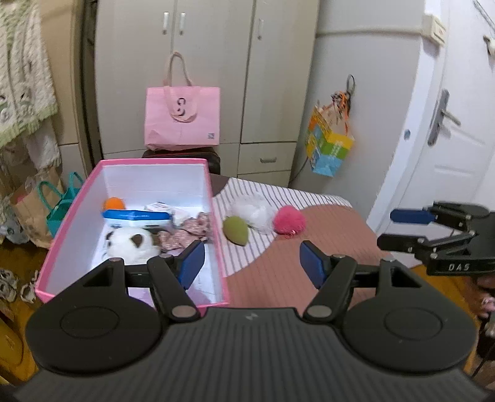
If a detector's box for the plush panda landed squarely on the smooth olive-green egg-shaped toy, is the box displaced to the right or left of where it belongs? right
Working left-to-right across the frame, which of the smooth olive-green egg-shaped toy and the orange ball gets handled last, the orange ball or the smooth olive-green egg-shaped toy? the smooth olive-green egg-shaped toy
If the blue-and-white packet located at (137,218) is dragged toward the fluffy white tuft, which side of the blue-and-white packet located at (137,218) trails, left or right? left
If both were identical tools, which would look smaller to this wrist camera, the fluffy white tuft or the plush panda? the fluffy white tuft
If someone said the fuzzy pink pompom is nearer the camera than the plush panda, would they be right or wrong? wrong
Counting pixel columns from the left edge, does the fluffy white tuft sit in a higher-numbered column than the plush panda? yes
